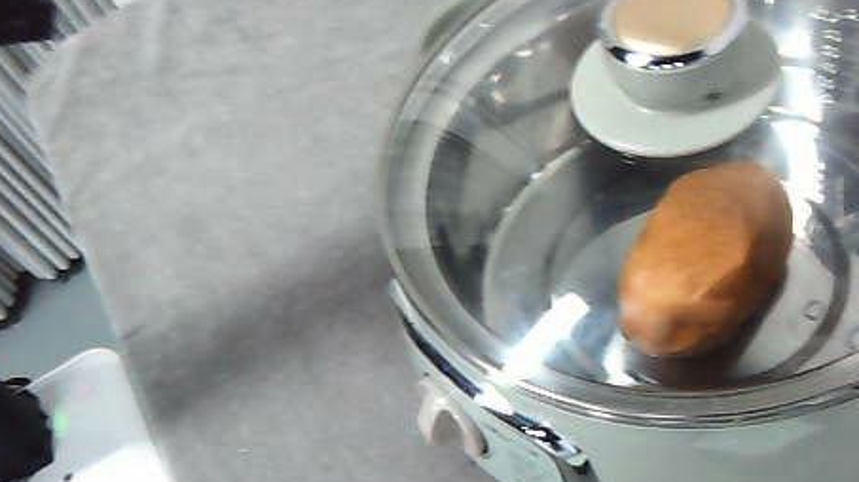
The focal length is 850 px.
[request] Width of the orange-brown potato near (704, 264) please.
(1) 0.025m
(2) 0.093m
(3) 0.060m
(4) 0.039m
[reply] 3
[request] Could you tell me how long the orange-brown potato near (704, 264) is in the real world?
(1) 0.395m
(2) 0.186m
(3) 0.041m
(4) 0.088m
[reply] 4
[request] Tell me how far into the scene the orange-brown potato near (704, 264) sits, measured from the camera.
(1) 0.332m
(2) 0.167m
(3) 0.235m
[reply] 1
